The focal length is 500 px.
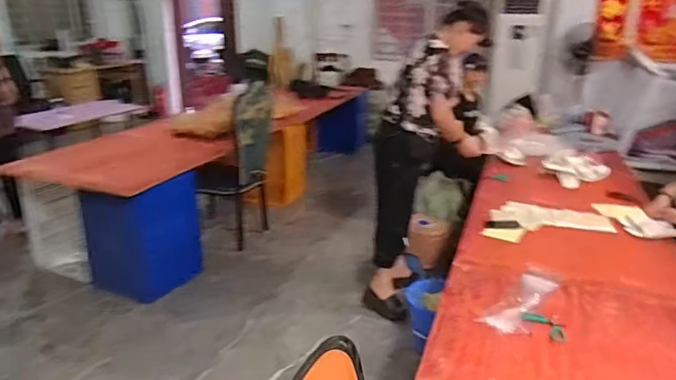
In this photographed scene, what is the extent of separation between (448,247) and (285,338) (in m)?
1.020

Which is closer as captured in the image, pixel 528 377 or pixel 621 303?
pixel 528 377

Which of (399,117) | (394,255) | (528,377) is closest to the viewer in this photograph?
(528,377)

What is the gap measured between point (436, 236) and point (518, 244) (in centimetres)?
64.3

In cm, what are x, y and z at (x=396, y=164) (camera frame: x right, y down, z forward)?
(28.5, -12.2, 244.6)

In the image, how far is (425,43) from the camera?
2301 mm

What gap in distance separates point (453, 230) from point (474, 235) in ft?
1.750

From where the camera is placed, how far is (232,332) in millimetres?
2303

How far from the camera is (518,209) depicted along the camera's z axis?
242.1 centimetres

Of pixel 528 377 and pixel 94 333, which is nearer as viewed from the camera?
pixel 528 377

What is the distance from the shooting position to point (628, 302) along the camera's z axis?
1709 mm

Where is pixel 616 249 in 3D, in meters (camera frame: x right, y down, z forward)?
(1.191, 0.255, 2.125)

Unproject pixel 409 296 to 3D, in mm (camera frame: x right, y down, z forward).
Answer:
(328, 489, 2298)

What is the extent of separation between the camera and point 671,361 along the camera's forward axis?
143.2 cm

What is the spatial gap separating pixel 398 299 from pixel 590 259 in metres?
0.905

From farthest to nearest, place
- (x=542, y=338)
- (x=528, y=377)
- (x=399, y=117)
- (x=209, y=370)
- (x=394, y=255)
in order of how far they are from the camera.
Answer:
(x=394, y=255)
(x=399, y=117)
(x=209, y=370)
(x=542, y=338)
(x=528, y=377)

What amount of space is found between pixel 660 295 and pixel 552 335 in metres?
0.520

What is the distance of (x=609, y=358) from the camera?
144.3 cm

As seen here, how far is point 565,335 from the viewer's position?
60.89 inches

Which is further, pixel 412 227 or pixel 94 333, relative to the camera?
pixel 412 227

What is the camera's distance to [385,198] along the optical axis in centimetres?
248.1

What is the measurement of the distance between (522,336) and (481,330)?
122 millimetres

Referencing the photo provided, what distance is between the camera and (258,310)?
2405 millimetres
